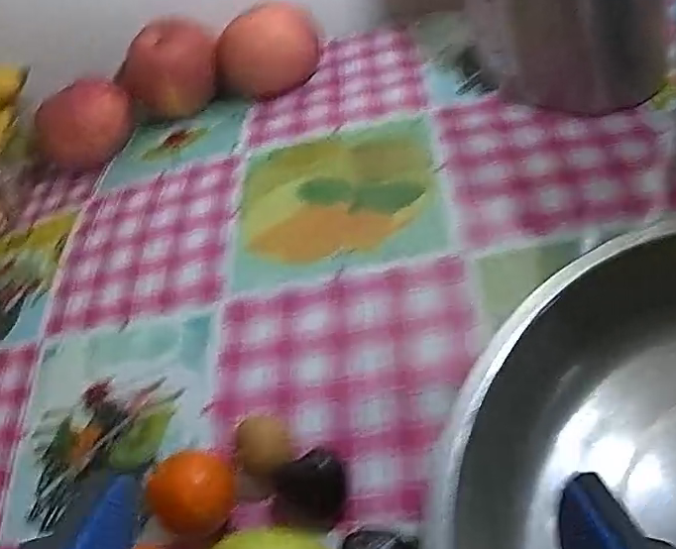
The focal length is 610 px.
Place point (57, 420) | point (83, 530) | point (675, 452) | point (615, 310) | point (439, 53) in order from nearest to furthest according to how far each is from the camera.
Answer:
point (83, 530) → point (675, 452) → point (615, 310) → point (57, 420) → point (439, 53)

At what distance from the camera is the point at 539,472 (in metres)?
0.20

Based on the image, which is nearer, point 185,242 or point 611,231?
point 611,231

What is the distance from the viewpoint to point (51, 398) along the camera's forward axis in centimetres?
30.7

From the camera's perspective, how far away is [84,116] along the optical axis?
0.42m

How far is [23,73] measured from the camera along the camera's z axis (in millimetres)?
429

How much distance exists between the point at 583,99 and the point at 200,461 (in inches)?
10.96

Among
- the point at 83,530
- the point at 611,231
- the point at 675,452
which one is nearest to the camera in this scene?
the point at 83,530

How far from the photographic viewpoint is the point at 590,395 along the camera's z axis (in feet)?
0.71

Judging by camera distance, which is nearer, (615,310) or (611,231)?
(615,310)

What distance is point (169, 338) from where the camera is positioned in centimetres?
30.8

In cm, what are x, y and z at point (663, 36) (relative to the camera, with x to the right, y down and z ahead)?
(19.0, -14.3, 30.2)

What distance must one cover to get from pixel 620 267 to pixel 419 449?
0.11 m

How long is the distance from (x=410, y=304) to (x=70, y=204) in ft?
0.96

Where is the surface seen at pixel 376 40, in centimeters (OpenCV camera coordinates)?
(2.9, -18.3, 44.8)

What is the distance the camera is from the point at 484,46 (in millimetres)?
341

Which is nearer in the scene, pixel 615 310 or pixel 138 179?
pixel 615 310

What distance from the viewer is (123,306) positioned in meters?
0.33

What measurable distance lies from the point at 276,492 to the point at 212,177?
22.0 cm

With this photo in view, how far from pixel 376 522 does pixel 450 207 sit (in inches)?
6.41

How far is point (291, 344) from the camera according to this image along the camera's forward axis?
28.2 centimetres

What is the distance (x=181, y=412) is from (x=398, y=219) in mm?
145

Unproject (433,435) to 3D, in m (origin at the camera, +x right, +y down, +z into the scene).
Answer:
(0.038, 0.063, 0.232)
